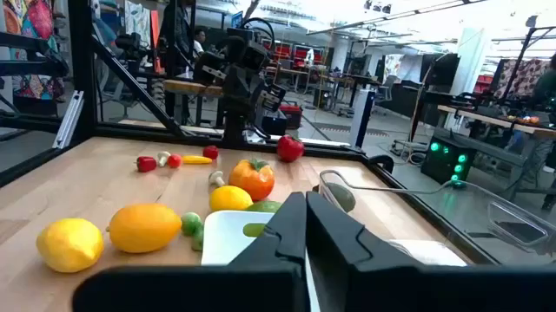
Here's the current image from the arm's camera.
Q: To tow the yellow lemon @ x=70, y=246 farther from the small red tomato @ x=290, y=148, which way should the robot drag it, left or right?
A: left
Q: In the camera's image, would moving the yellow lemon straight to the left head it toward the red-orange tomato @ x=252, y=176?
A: no
